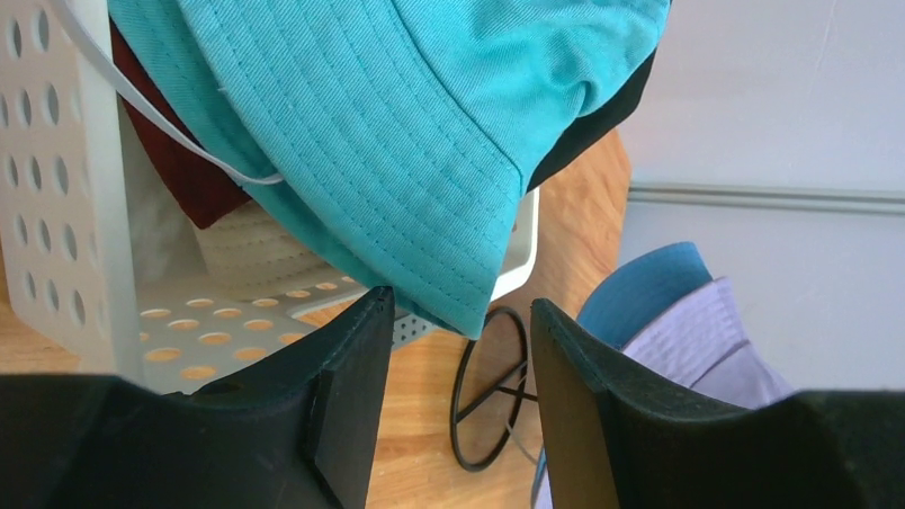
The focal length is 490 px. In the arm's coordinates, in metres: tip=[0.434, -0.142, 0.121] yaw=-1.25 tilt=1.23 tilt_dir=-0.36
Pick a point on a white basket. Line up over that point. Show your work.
White basket: pixel (38, 72)
Where the gripper would land: (334, 288)
Error right in the picture ≈ -0.087 m
Error up in the picture ≈ 0.053 m
Picture right, in the arm's axes = (cos(yaw), sin(yaw)) = (cos(-1.25), sin(-1.25)) = (0.315, -0.949)
Picture up, in the arm's axes = (-sin(yaw), cos(yaw)) = (0.949, 0.315)
Move = error right × picture right + error up × picture up = -0.087 × (0.315, -0.949) + 0.053 × (0.949, 0.315) = (0.023, 0.099) m
Target = tip + move = (0.434, -0.142) + (0.023, 0.099) = (0.457, -0.043) m
Length of the move = √(0.023² + 0.099²) = 0.102 m
Lined up to begin with (within 0.02 m)? 0.102 ≥ 0.02, so no
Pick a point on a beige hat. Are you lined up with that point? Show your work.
Beige hat: pixel (260, 264)
Where the gripper would land: (334, 288)
Error right in the picture ≈ -0.017 m
Error up in the picture ≈ 0.009 m
Picture right, in the arm's axes = (cos(yaw), sin(yaw)) = (cos(-1.25), sin(-1.25)) = (0.315, -0.949)
Picture up, in the arm's axes = (-sin(yaw), cos(yaw)) = (0.949, 0.315)
Move = error right × picture right + error up × picture up = -0.017 × (0.315, -0.949) + 0.009 × (0.949, 0.315) = (0.003, 0.019) m
Target = tip + move = (0.434, -0.142) + (0.003, 0.019) = (0.437, -0.123) m
Length of the move = √(0.003² + 0.019²) = 0.019 m
Lined up (within 0.02 m)? 0.019 < 0.02, so yes
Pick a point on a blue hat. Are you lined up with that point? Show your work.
Blue hat: pixel (410, 78)
Where the gripper would land: (334, 288)
Error right in the picture ≈ -0.021 m, ignoring height (the point only appears right of the landing spot because of the viewpoint)
Error up in the picture ≈ 0.064 m
Picture right, in the arm's axes = (cos(yaw), sin(yaw)) = (cos(-1.25), sin(-1.25)) = (0.315, -0.949)
Picture up, in the arm's axes = (-sin(yaw), cos(yaw)) = (0.949, 0.315)
Move = error right × picture right + error up × picture up = -0.021 × (0.315, -0.949) + 0.064 × (0.949, 0.315) = (0.054, 0.040) m
Target = tip + move = (0.434, -0.142) + (0.054, 0.040) = (0.488, -0.102) m
Length of the move = √(0.054² + 0.040²) = 0.067 m
Lined up (within 0.02 m)? 0.067 ≥ 0.02, so no
